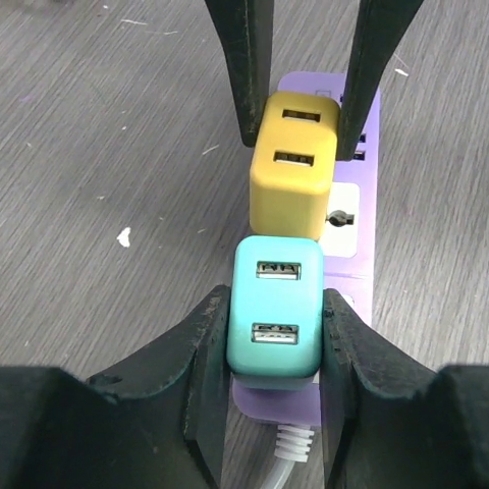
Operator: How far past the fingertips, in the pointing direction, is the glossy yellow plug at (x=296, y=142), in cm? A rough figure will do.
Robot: 3
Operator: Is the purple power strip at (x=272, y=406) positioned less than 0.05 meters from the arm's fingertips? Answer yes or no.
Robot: yes
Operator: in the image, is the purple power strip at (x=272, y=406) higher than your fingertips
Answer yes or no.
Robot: no
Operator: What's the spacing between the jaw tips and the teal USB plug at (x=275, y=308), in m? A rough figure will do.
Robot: 0.03
